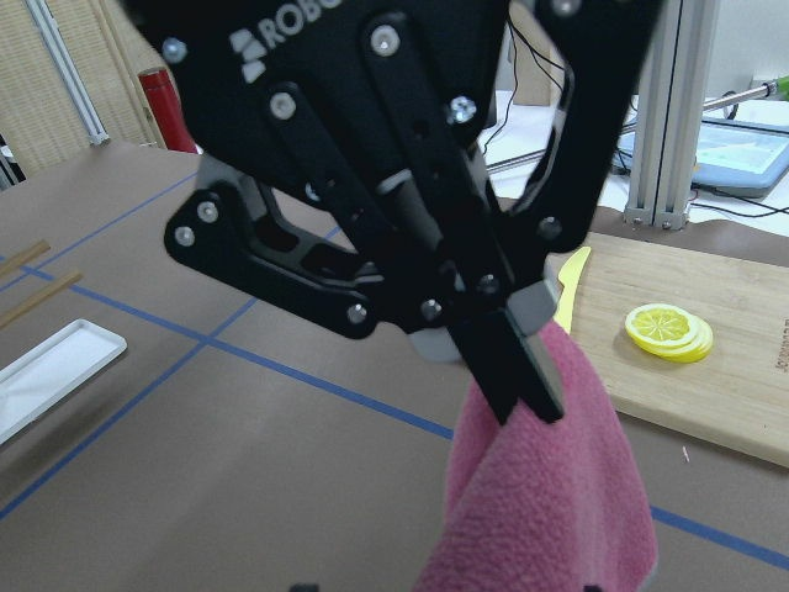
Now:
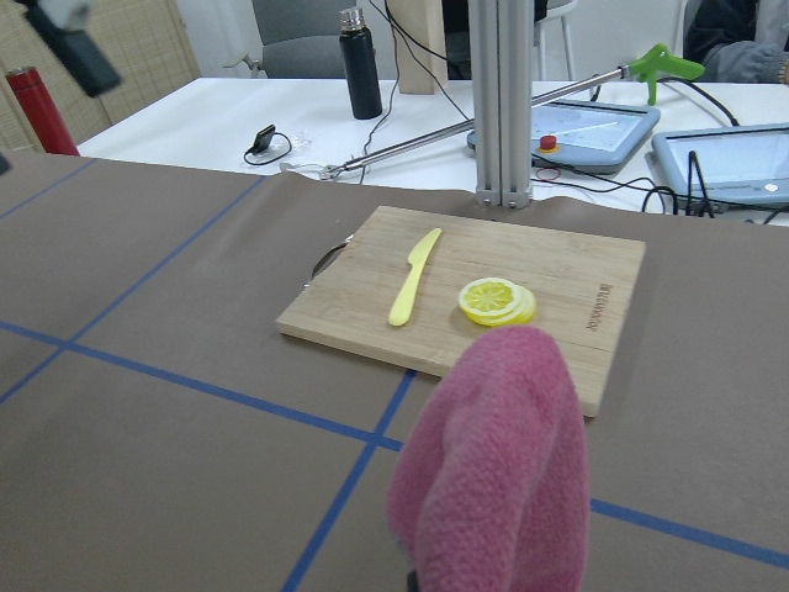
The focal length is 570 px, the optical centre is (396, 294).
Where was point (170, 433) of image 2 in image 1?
[319, 440]
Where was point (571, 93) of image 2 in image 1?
[707, 110]
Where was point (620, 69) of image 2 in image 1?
[766, 86]
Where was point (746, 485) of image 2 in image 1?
out of view
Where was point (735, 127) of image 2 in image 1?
out of view
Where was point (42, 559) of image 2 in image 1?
[199, 558]
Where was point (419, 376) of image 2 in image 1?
hidden
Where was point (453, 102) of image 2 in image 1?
hidden
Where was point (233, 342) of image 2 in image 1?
[375, 350]
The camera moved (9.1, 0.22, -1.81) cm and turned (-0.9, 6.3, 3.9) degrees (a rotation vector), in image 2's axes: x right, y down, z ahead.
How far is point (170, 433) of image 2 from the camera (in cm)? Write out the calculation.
Same point in image 1: (319, 440)
Lens distortion: small
Without the rotation = (319, 440) rotated by (0.9, -6.3, -3.9) degrees = (265, 440)
Disparity in x = 265 - 170 = 95 px
Pixels from centre = 265 - 396 = -131 px
Depth = (focal length * move right - pixels from centre * move ahead) / disparity = (570 * 9.1 - (-131) * (-1.81)) / 95 = (5187 - 237.11) / 95 = 4949.89 / 95 = 52.1 cm
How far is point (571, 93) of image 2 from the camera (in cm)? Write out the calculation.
Same point in image 1: (707, 110)
Lens distortion: small
Without the rotation = (707, 110) rotated by (0.9, -6.3, -3.9) degrees = (619, 92)
Disparity in x = 619 - 571 = 48 px
Pixels from centre = 619 - 396 = 223 px
Depth = (focal length * move right - pixels from centre * move ahead) / disparity = (570 * 9.1 - 223 * (-1.81)) / 48 = (5187 - (-403.63)) / 48 = 5590.63 / 48 = 116.5 cm
